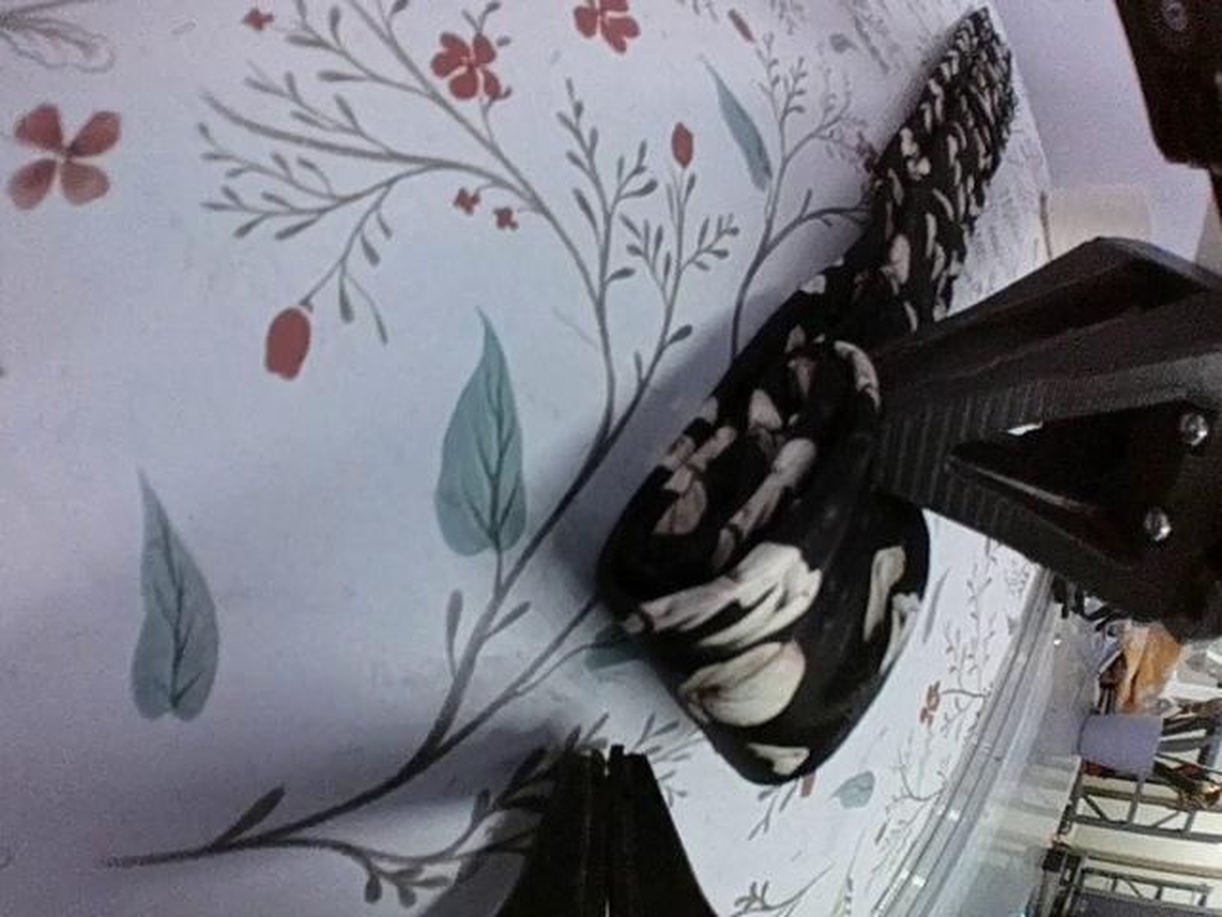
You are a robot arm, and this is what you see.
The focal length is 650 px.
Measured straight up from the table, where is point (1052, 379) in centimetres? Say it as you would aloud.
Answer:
Six centimetres.
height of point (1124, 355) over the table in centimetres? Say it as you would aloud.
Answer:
Seven centimetres.
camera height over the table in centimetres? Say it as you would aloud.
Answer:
Eight centimetres.
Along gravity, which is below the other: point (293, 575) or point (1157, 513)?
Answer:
Point (293, 575).
